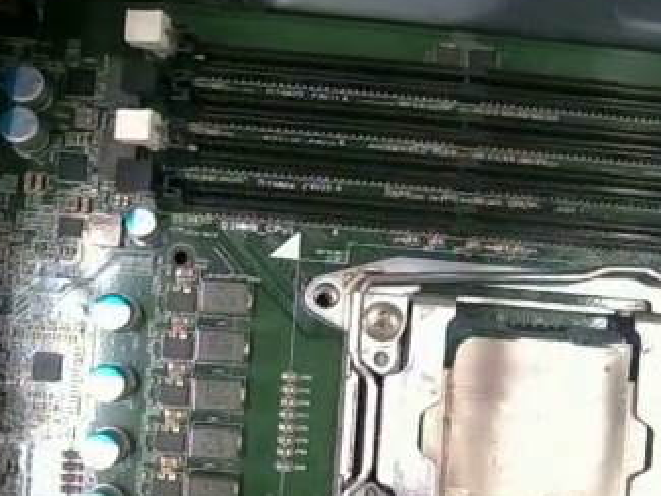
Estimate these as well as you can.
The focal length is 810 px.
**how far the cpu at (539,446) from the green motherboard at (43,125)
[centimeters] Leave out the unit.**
12.8

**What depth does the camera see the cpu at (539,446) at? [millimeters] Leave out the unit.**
170

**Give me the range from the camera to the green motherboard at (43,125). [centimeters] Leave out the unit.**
17.8

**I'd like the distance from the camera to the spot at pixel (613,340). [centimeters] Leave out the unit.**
17.7

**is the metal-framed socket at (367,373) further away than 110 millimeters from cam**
Yes.

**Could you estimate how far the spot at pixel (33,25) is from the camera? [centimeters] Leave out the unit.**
18.5

